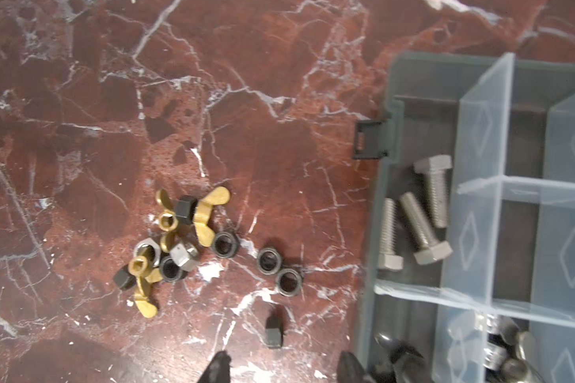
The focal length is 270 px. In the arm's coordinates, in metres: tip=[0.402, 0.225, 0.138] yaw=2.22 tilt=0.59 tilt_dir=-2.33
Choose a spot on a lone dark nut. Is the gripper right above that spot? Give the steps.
Lone dark nut: at (275, 333)
Spot straight below the gripper: (301, 295)
Offset right in the picture ~ -0.019 m
Offset up in the picture ~ -0.023 m
Picture right, in the arm's axes = (cos(yaw), sin(yaw)) = (cos(2.22), sin(2.22)) = (-0.605, 0.797)
Picture up, in the arm's axes = (-sin(yaw), cos(yaw)) = (-0.797, -0.605)
Move = offset right * picture right + offset up * picture up = -0.019 * (-0.605, 0.797) + (-0.023) * (-0.797, -0.605) = (0.030, -0.001) m
Goal = tip + move = (0.402, 0.225) + (0.030, -0.001) = (0.432, 0.224) m
Distance to move = sqrt(0.030**2 + (-0.001)**2) = 0.030 m
Lined up (within 0.02 m)? 0.030 >= 0.02, so no
